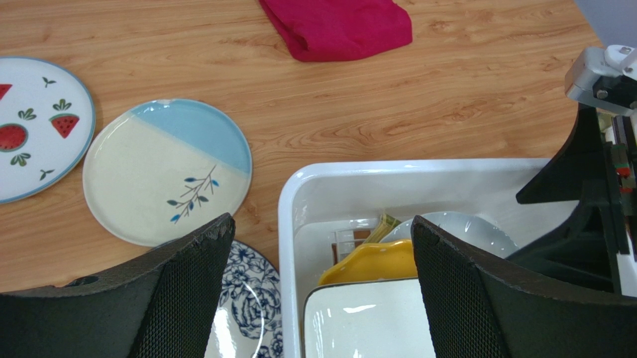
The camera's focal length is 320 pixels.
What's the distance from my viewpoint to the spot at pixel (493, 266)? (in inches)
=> It's about 3.5 in away.
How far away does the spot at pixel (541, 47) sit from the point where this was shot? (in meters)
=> I'd say 0.638 m.
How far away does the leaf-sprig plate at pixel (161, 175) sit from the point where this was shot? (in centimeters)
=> That's 42.3 cm.
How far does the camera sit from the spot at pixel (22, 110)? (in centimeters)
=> Approximately 42.1 cm.
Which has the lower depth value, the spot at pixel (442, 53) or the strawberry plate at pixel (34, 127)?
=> The strawberry plate at pixel (34, 127) is closer to the camera.
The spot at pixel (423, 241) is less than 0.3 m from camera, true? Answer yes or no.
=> Yes
